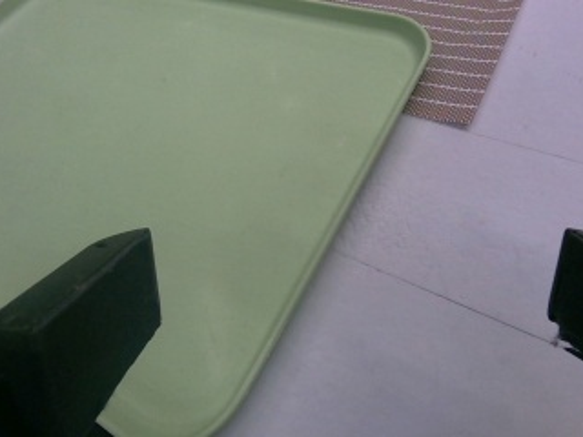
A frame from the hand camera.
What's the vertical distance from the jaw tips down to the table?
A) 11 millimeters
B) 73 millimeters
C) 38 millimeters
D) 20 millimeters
B
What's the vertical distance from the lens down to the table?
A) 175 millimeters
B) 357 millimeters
A
